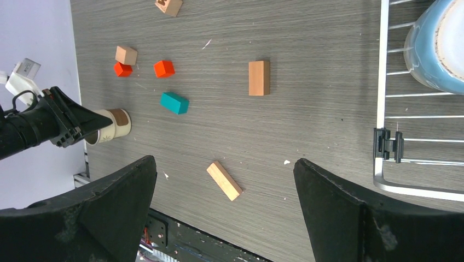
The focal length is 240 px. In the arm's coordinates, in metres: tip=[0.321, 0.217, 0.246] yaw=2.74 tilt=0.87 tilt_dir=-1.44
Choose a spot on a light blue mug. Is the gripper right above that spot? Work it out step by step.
Light blue mug: pixel (438, 43)
Going straight down, the gripper lands at: (309, 125)
Offset right in the image ≈ 0.113 m
Offset up in the image ≈ 0.076 m
Image right, in the arm's axes = (cos(yaw), sin(yaw)) = (cos(2.74), sin(2.74)) = (-0.920, 0.391)
Image up, in the arm's axes = (-sin(yaw), cos(yaw)) = (-0.391, -0.920)
Move = offset right * image right + offset up * image up = 0.113 * (-0.920, 0.391) + 0.076 * (-0.391, -0.920) = (-0.134, -0.026) m
New position = tip + move = (0.321, 0.217) + (-0.134, -0.026) = (0.187, 0.191) m
Distance to move = sqrt((-0.134)^2 + (-0.026)^2) = 0.136 m
Lined up (within 0.02 m)? 0.136 >= 0.02, so no
